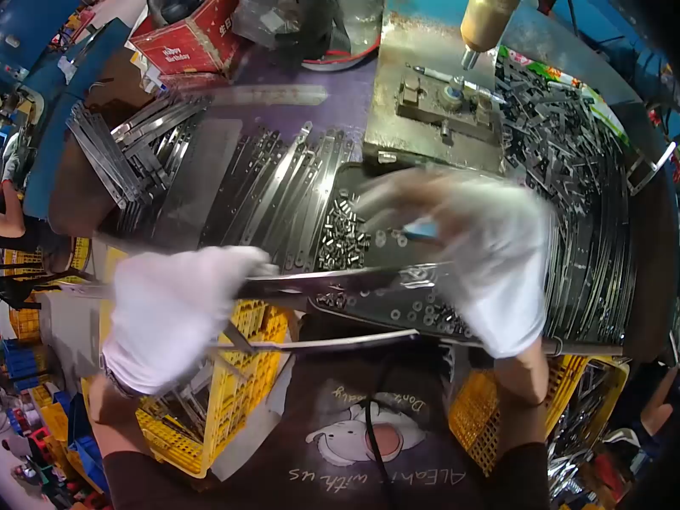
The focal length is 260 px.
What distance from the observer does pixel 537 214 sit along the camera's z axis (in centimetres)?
9.2

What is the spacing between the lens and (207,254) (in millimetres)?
139

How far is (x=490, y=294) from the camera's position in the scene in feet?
0.348

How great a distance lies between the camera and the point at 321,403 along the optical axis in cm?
31.2

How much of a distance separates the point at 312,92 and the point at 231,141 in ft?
0.582

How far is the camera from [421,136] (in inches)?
10.70

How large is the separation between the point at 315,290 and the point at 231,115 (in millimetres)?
379

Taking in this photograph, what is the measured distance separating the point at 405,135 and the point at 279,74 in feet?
1.108

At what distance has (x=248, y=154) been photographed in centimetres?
41.3

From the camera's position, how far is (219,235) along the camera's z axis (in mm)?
405

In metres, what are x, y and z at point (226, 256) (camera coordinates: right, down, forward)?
(-0.065, 0.001, 0.140)

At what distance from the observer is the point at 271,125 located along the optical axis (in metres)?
0.418

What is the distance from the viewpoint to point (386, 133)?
273 mm

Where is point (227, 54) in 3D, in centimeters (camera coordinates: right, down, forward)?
(-22.4, -41.9, 38.7)

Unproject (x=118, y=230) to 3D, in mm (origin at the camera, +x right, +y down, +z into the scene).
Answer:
(-479, -52, 416)
